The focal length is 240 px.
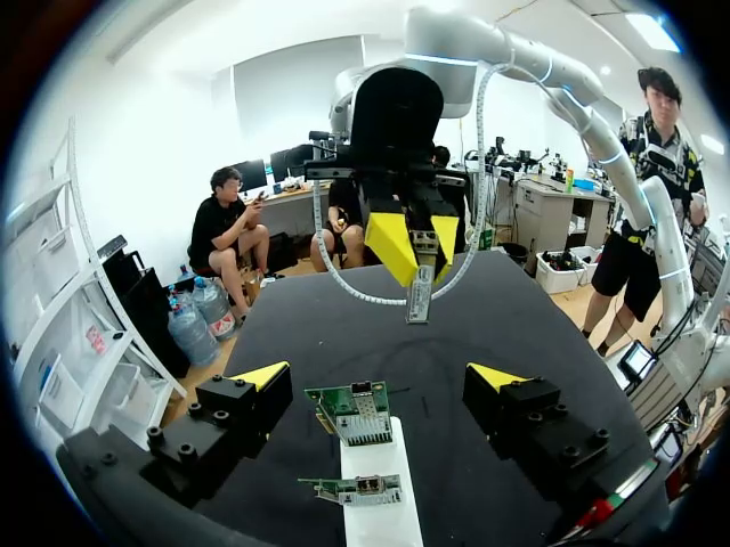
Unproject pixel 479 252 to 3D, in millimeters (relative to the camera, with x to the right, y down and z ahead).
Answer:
(291, -74, 632)

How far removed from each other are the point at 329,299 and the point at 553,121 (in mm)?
3542

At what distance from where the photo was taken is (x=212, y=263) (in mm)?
1450

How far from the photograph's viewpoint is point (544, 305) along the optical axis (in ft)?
1.368

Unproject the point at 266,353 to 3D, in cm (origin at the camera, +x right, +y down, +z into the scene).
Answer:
(-20.6, 14.0, 39.9)

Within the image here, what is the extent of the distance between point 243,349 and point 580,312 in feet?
6.435

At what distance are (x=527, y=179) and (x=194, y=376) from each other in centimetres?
308.8

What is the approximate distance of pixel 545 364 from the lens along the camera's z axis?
30.5 cm

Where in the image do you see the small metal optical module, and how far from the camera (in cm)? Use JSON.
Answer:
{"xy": [420, 295], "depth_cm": 13.6}

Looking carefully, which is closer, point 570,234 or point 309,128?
point 570,234

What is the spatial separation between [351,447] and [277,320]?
1.045 ft

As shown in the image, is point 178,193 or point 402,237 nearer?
point 402,237

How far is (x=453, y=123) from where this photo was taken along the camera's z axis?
2.247 meters

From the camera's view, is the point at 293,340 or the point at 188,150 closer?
the point at 293,340

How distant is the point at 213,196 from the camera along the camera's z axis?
4.571ft

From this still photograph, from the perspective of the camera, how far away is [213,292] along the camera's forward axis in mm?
1390

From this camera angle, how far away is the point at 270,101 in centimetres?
206.9

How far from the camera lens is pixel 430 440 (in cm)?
24.7
